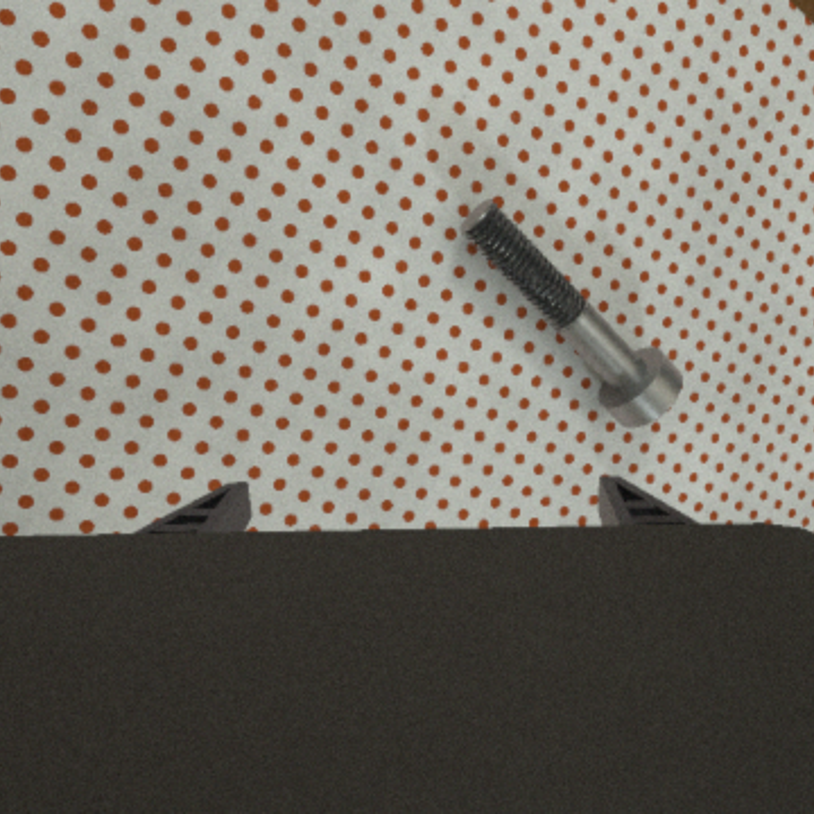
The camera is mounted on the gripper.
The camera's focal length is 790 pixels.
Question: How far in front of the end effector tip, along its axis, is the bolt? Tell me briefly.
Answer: Approx. 14.8 centimeters.

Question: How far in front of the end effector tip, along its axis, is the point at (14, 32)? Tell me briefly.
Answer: Approx. 12.0 centimeters.

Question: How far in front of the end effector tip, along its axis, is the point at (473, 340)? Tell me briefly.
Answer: Approx. 15.3 centimeters.

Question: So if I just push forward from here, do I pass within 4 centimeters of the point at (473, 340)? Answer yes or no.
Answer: Yes.

